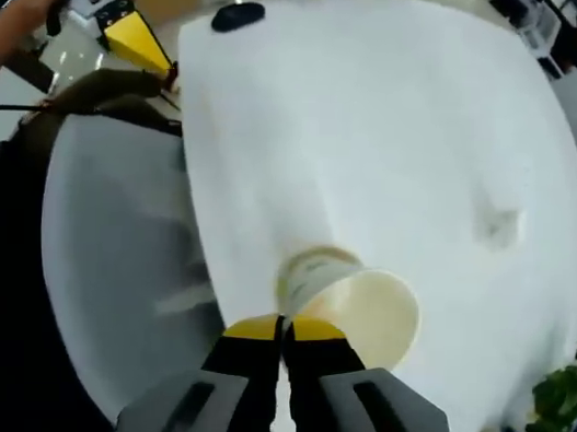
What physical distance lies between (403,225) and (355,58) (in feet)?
0.844

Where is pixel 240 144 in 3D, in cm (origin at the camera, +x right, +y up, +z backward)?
(-5.9, 8.8, -27.4)

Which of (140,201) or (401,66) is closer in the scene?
(140,201)

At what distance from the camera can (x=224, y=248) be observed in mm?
261

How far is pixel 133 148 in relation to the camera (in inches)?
8.70

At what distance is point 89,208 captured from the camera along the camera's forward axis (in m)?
0.167

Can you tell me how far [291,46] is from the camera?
0.289 m

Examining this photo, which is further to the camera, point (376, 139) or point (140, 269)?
point (376, 139)

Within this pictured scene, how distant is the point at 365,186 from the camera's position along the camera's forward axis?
0.266 meters

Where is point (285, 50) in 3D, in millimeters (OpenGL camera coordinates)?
(-3, 252, -289)

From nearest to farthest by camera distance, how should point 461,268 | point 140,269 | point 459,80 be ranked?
point 140,269
point 461,268
point 459,80

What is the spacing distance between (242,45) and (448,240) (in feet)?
1.380

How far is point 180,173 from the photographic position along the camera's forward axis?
0.287m

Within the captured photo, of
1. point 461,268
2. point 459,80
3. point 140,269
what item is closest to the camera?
point 140,269

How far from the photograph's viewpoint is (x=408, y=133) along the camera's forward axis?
27.2 centimetres

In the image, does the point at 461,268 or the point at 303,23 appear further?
the point at 303,23

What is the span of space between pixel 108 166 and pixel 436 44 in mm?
575

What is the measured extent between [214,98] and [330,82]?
0.164m

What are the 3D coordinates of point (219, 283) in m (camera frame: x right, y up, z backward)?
(-0.081, -0.081, -0.258)

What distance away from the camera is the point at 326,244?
0.260 m

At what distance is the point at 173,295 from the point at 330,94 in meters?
0.328

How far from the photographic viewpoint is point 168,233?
0.847 feet

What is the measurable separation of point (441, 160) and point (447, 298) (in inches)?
7.51
